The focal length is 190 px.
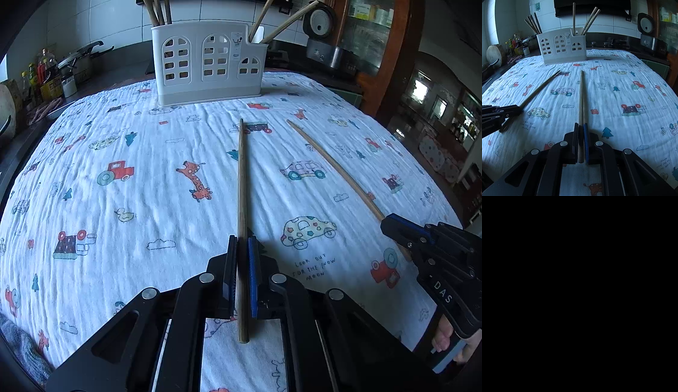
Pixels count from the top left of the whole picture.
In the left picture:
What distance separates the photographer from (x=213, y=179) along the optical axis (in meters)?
0.167

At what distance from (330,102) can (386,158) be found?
214 millimetres

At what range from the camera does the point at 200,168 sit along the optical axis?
174 mm

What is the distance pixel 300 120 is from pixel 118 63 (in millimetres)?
1081

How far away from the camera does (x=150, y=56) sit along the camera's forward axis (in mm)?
726

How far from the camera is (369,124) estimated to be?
323 millimetres

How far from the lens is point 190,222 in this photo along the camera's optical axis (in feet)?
0.448

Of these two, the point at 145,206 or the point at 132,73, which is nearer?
the point at 145,206

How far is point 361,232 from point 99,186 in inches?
10.08

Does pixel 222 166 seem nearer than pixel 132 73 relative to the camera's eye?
Yes

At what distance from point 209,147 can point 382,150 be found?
0.289 metres

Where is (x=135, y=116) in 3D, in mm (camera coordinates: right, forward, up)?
(-172, 242, 125)

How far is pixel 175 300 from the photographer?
0.213 ft

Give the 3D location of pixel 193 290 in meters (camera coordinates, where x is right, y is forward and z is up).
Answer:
(-0.019, 0.063, -0.037)

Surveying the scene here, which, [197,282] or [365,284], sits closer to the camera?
[197,282]

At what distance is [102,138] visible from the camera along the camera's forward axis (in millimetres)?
201

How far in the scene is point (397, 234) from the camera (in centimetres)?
12.1
